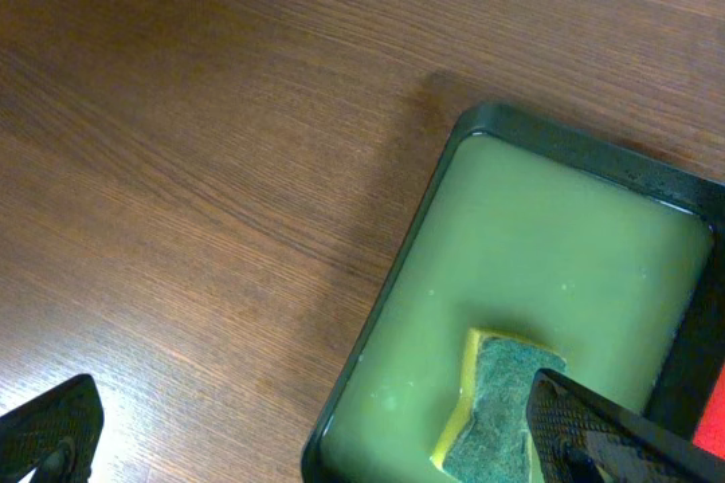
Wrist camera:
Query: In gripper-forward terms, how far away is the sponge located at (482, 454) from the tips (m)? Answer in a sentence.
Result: Looking down the gripper's axis, the fingertips are behind the sponge located at (482, 454) by 0.107 metres.
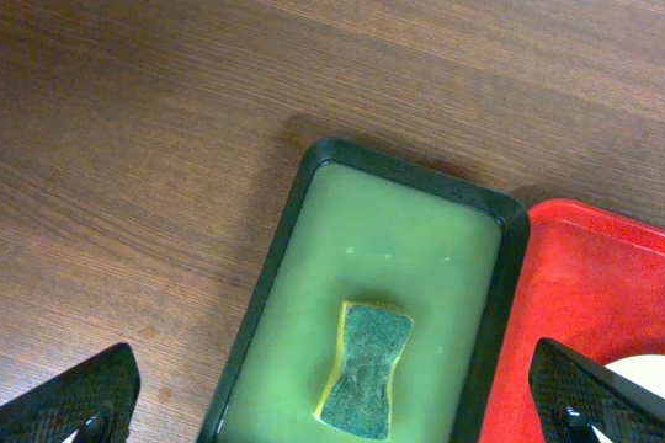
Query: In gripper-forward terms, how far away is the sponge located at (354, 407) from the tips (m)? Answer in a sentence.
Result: Looking down the gripper's axis, the fingertips are behind the sponge located at (354, 407) by 0.133 metres.
